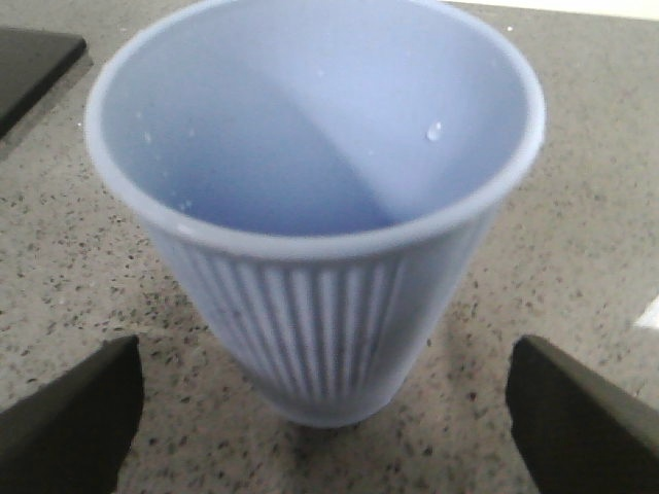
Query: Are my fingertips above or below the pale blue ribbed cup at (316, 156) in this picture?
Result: Below
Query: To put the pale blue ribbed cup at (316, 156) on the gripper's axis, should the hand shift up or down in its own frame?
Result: up
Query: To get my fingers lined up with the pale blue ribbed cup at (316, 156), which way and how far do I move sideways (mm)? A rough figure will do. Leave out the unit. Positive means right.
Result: -6
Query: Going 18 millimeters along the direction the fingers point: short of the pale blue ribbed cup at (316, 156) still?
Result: Yes
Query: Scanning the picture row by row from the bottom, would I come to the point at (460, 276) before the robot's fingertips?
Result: No
